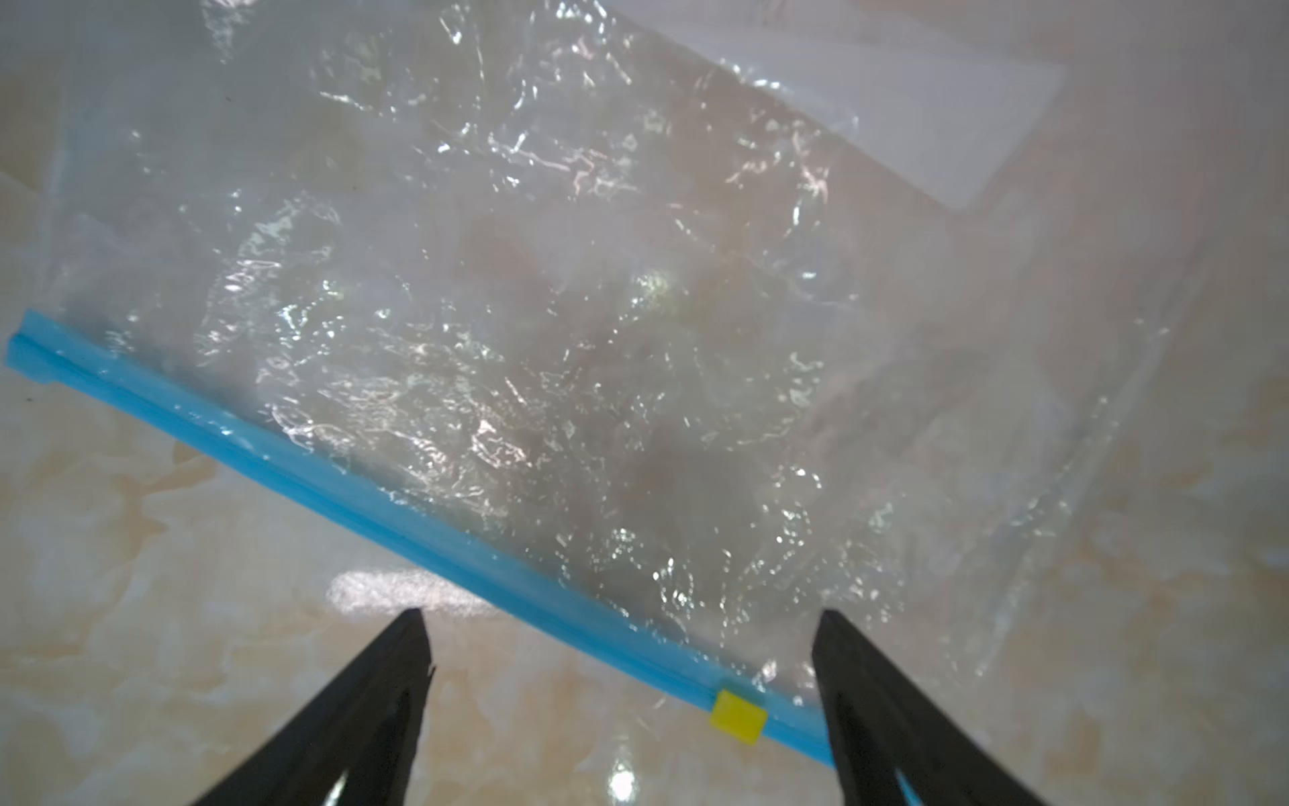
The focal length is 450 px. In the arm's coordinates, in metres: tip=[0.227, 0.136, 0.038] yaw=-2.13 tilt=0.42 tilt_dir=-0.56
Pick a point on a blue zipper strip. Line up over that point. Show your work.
Blue zipper strip: pixel (306, 482)
Spot straight below the gripper: (632, 576)
Offset right in the picture ≈ -0.089 m
Offset up in the picture ≈ 0.025 m
Picture right, in the arm's axes = (cos(yaw), sin(yaw)) = (cos(-2.13), sin(-2.13)) = (-0.531, -0.848)
Picture up, in the arm's axes = (-sin(yaw), cos(yaw)) = (0.848, -0.531)
Move = offset right × picture right + offset up × picture up = -0.089 × (-0.531, -0.848) + 0.025 × (0.848, -0.531) = (0.068, 0.062) m
Target = tip + move = (0.227, 0.136) + (0.068, 0.062) = (0.295, 0.198) m
Distance to move = √(0.068² + 0.062²) = 0.092 m
Lined up before the move (within 0.02 m)? 0.092 ≥ 0.02, so no
